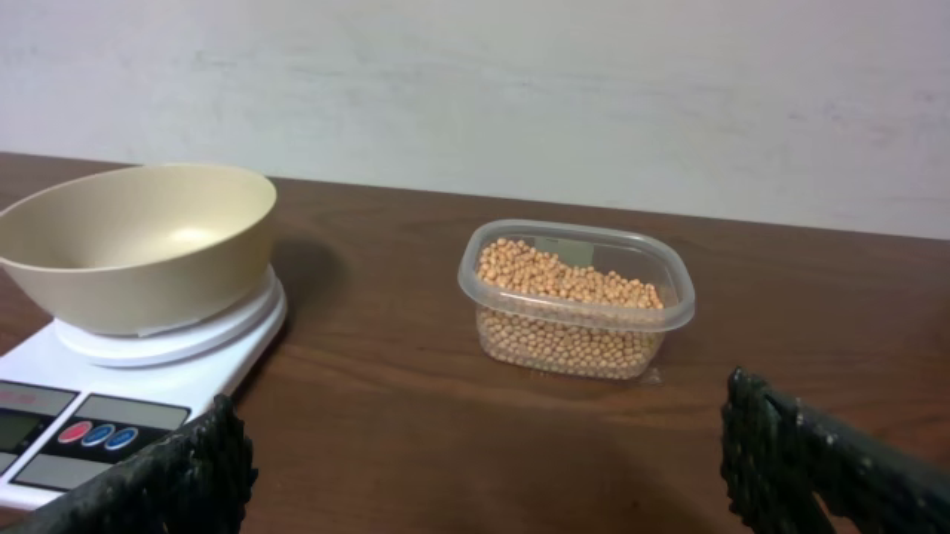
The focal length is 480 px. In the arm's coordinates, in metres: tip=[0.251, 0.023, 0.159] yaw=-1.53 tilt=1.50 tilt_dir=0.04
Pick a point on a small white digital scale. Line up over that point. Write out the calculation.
Small white digital scale: at (100, 392)
Going straight down, the gripper lands: below the picture
Offset right in the picture ~ -0.216 m
Offset up in the picture ~ 0.147 m
Picture right, in the arm's axes = (cos(yaw), sin(yaw)) = (cos(-1.53), sin(-1.53)) = (0.041, -0.999)
Picture up, in the arm's axes = (-sin(yaw), cos(yaw)) = (0.999, 0.041)
Move = offset right * picture right + offset up * picture up = -0.216 * (0.041, -0.999) + 0.147 * (0.999, 0.041) = (0.138, 0.222) m
Goal = tip + move = (0.251, 0.023) + (0.138, 0.222) = (0.389, 0.245) m
Length of the move = sqrt(0.138**2 + 0.222**2) = 0.261 m
Lined up before the move (within 0.02 m)? 0.261 >= 0.02, so no
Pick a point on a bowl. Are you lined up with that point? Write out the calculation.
Bowl: at (137, 244)
Going straight down, the gripper lands: below the picture
Offset right in the picture ~ -0.261 m
Offset up in the picture ~ 0.274 m
Picture right, in the arm's axes = (cos(yaw), sin(yaw)) = (cos(-1.53), sin(-1.53)) = (0.041, -0.999)
Picture up, in the arm's axes = (-sin(yaw), cos(yaw)) = (0.999, 0.041)
Move = offset right * picture right + offset up * picture up = -0.261 * (0.041, -0.999) + 0.274 * (0.999, 0.041) = (0.263, 0.272) m
Goal = tip + move = (0.251, 0.023) + (0.263, 0.272) = (0.514, 0.295) m
Length of the move = sqrt(0.263**2 + 0.272**2) = 0.378 m
Lined up (within 0.02 m)? 0.378 >= 0.02, so no
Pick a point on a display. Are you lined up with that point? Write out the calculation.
Display: at (24, 422)
Going straight down, the gripper lands: below the picture
Offset right in the picture ~ -0.244 m
Offset up in the picture ~ 0.126 m
Picture right, in the arm's axes = (cos(yaw), sin(yaw)) = (cos(-1.53), sin(-1.53)) = (0.041, -0.999)
Picture up, in the arm's axes = (-sin(yaw), cos(yaw)) = (0.999, 0.041)
Move = offset right * picture right + offset up * picture up = -0.244 * (0.041, -0.999) + 0.126 * (0.999, 0.041) = (0.116, 0.249) m
Goal = tip + move = (0.251, 0.023) + (0.116, 0.249) = (0.367, 0.272) m
Length of the move = sqrt(0.116**2 + 0.249**2) = 0.275 m
Lined up (within 0.02 m)? 0.275 >= 0.02, so no
